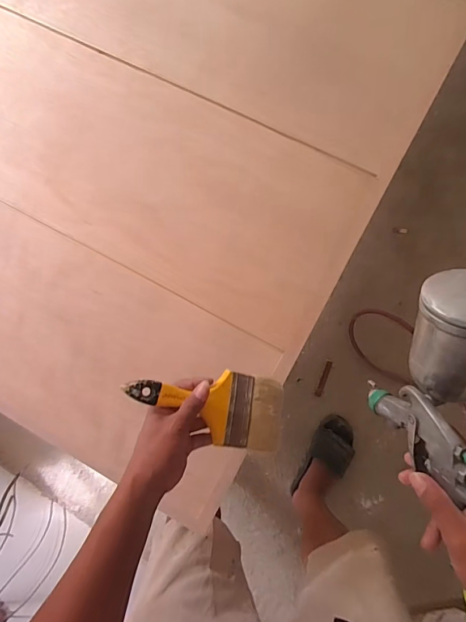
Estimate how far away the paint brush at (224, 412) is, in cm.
51.0
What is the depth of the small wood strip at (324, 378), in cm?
120.5
